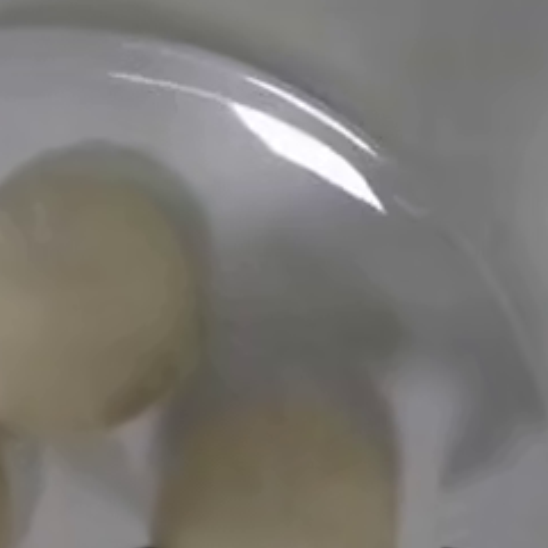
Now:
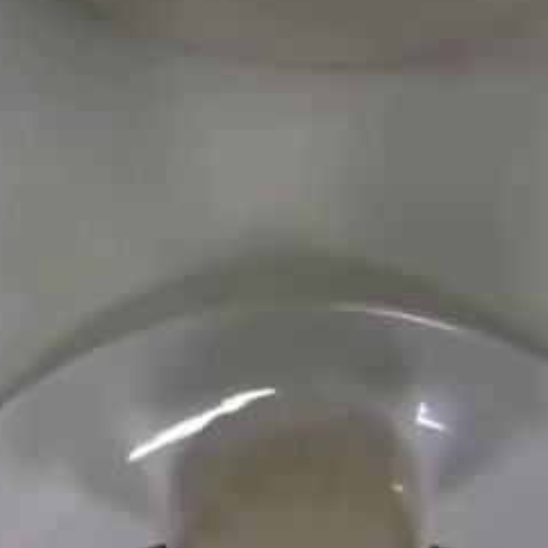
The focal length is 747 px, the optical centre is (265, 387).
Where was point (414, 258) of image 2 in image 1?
[224, 19]
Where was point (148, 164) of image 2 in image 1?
out of view
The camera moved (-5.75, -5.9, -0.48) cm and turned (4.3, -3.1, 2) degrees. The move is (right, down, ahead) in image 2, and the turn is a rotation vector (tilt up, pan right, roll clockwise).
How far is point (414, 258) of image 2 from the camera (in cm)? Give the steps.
Same point in image 1: (224, 19)
Lens distortion: small
With the camera's turn undone = (224, 19) rotated by (-4.3, 3.1, -2) degrees = (254, 88)
Shift in y = 88 − 258 = -170 px
Pixels from centre = 88 − 387 = -299 px
Depth = (focal length × move down − pixels from centre × move ahead) / shift = (747 × (-5.9) − (-299) × (-0.48)) / (-170) = (-4407.3 − 143.52) / (-170) = -4550.82 / (-170) = 26.8 cm
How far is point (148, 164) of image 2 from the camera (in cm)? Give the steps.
Same point in image 1: out of view, so can't triangulate
Depth ≈ 26.0 cm
